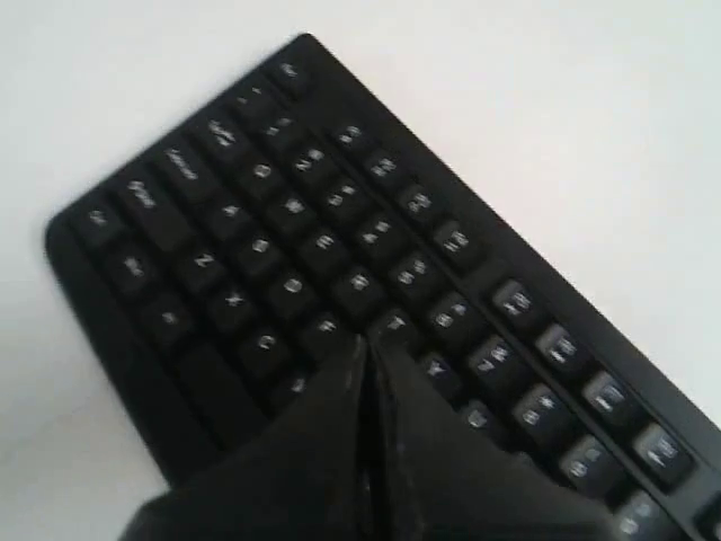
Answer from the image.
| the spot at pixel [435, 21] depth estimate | 25.0cm. |
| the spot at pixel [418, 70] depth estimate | 24.2cm. |
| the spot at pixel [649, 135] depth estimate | 22.6cm. |
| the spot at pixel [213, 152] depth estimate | 21.6cm. |
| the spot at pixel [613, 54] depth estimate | 24.0cm. |
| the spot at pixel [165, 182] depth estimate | 21.4cm. |
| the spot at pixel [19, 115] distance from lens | 24.8cm. |
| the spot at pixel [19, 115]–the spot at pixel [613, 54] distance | 26.0cm. |
